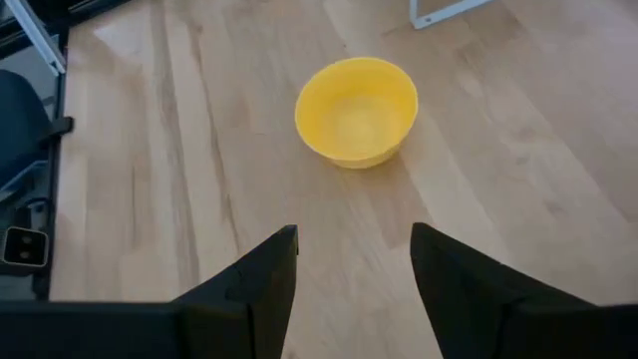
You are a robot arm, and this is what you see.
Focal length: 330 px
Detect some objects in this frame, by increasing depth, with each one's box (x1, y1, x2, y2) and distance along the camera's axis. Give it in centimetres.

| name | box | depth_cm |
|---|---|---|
| yellow bowl | [295, 58, 418, 169] | 36.1 |
| dark office chair | [0, 70, 73, 275] | 47.4 |
| white metal frame | [5, 0, 66, 76] | 52.2 |

